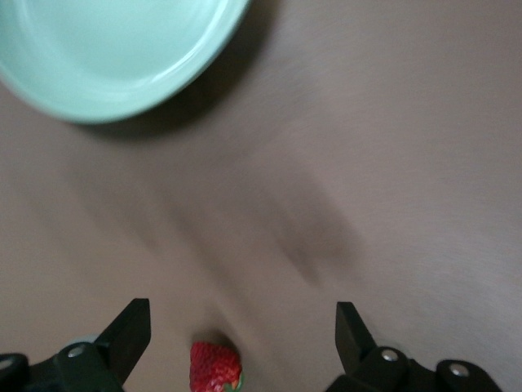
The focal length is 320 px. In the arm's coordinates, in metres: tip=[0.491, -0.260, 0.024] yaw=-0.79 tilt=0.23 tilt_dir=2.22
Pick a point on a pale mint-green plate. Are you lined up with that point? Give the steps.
Pale mint-green plate: at (86, 60)
Where the gripper would land: (258, 298)
Gap right in the image ≈ -0.111 m
Gap up in the image ≈ 0.152 m
Image right, in the arm's axes = (cos(yaw), sin(yaw)) = (cos(-0.79), sin(-0.79)) = (0.704, -0.710)
Image up, in the arm's axes = (-sin(yaw), cos(yaw)) = (0.710, 0.704)
Move = gap right · image right + gap up · image up = -0.111 · (0.704, -0.710) + 0.152 · (0.710, 0.704) = (0.030, 0.186) m
New position = tip + move = (0.491, -0.260) + (0.030, 0.186) = (0.521, -0.074) m
Length of the move = √(0.030² + 0.186²) = 0.188 m
Lined up (within 0.02 m)? 0.188 ≥ 0.02, so no
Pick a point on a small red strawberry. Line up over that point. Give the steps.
Small red strawberry: at (216, 369)
Where the gripper would land: (258, 298)
Gap right in the image ≈ -0.022 m
Gap up in the image ≈ -0.038 m
Image right, in the arm's axes = (cos(yaw), sin(yaw)) = (cos(-0.79), sin(-0.79)) = (0.704, -0.710)
Image up, in the arm's axes = (-sin(yaw), cos(yaw)) = (0.710, 0.704)
Move = gap right · image right + gap up · image up = -0.022 · (0.704, -0.710) + (-0.038) · (0.710, 0.704) = (-0.042, -0.011) m
New position = tip + move = (0.491, -0.260) + (-0.042, -0.011) = (0.449, -0.271) m
Length of the move = √((-0.042)² + (-0.011)²) = 0.043 m
Lined up before the move (within 0.02 m)? 0.043 ≥ 0.02, so no
